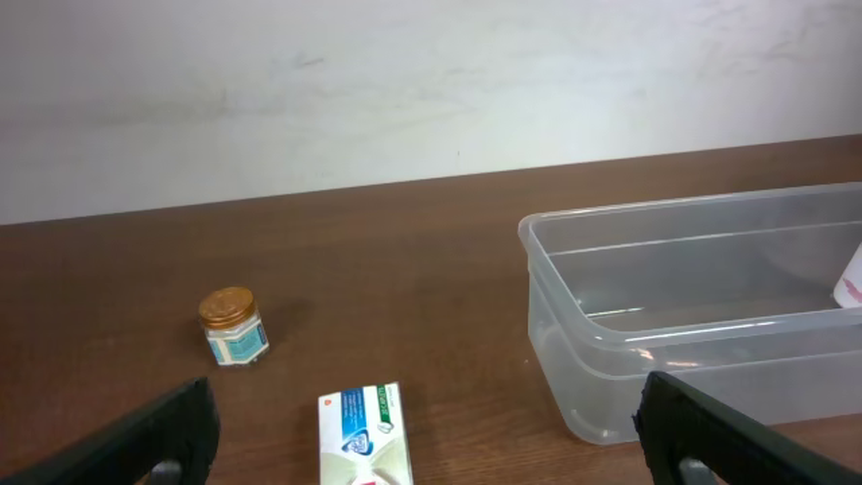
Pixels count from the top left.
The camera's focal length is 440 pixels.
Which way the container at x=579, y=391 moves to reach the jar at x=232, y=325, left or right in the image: left.
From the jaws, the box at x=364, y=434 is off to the left as seen in the photo.
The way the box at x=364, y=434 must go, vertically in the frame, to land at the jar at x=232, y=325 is up.
